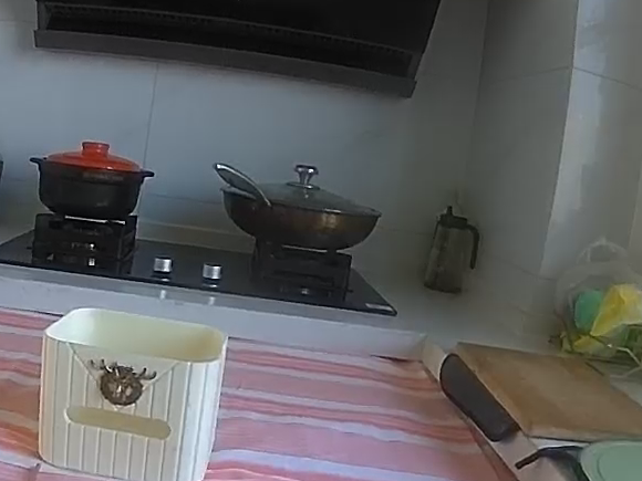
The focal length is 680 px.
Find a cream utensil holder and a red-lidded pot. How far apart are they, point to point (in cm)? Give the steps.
Cream utensil holder: pixel (130, 388), depth ≈ 58.7 cm
Red-lidded pot: pixel (93, 184), depth ≈ 126.9 cm
Offset in the image plane ≈ 35.0 cm
Depth offset = 126.9 − 58.7 = 68.2 cm
Distance = √(offset in the image plane² + depth offset²) = √(35.0² + 68.2²) = 76.7 cm
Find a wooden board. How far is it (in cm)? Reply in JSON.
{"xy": [560, 398], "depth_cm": 76.5}
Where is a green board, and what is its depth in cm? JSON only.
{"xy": [640, 468], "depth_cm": 57.8}
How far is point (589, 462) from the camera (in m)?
0.580
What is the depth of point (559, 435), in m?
0.660
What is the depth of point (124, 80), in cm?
154.2
